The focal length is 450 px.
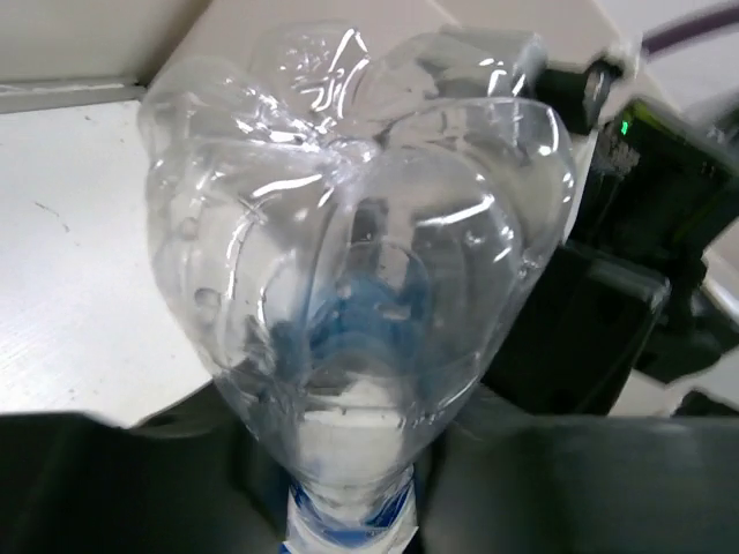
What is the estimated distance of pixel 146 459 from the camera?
46 millimetres

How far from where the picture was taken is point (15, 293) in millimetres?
395

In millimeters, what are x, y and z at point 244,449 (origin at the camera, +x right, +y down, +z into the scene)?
(-22, 28, 77)

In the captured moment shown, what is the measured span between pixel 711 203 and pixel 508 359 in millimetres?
112

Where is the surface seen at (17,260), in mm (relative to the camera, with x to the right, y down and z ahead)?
(-327, -21, 412)

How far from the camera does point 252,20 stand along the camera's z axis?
67.3 cm

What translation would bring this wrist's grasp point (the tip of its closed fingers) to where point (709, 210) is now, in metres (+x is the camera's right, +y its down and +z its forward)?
(0.148, -0.047, 0.039)

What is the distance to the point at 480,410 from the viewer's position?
0.254 feet

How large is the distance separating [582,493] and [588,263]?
12.6 cm

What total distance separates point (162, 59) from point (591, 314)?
0.808 metres

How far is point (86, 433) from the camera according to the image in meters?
0.040

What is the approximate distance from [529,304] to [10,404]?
395 millimetres

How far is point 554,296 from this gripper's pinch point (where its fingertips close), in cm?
6.7

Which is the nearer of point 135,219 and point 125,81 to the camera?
point 135,219

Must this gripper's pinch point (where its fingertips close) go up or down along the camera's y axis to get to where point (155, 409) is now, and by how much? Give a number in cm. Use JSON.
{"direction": "down", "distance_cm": 10.3}

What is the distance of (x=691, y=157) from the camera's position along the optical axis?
0.586 feet

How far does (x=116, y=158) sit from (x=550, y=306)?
1.952 feet

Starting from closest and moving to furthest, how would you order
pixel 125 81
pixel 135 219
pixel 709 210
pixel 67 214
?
pixel 709 210, pixel 67 214, pixel 135 219, pixel 125 81

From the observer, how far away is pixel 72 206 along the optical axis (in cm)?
48.6

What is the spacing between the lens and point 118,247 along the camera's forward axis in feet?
1.633

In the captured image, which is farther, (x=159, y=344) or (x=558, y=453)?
(x=159, y=344)

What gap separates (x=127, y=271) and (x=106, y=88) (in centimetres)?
32.4

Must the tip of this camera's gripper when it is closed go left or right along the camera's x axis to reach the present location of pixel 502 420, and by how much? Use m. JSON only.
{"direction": "right", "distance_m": 0.026}

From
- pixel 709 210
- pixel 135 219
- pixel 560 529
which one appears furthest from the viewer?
pixel 135 219

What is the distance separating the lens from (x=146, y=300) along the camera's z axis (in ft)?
1.594

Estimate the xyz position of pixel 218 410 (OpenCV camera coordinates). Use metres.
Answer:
(-0.027, 0.022, 0.080)

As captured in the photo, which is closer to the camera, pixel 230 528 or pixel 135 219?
pixel 230 528
